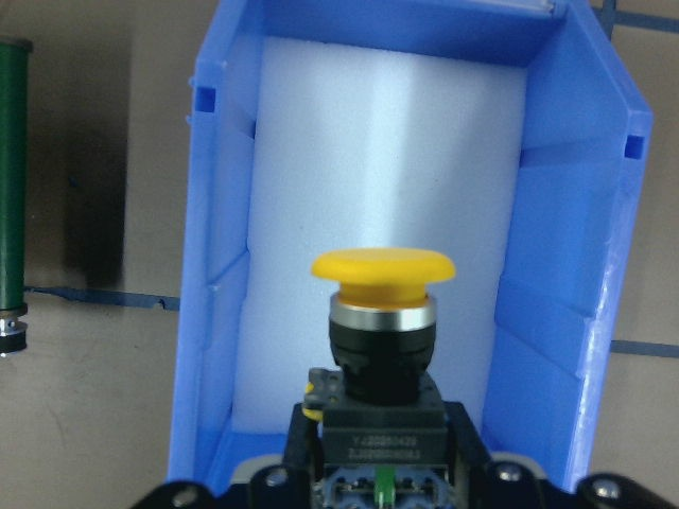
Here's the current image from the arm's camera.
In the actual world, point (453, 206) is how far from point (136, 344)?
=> ~9.7 inches.
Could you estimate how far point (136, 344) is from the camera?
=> ~14.1 inches.
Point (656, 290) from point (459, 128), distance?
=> ~8.0 inches.
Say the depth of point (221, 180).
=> ~8.9 inches.
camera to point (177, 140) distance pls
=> ~13.3 inches.
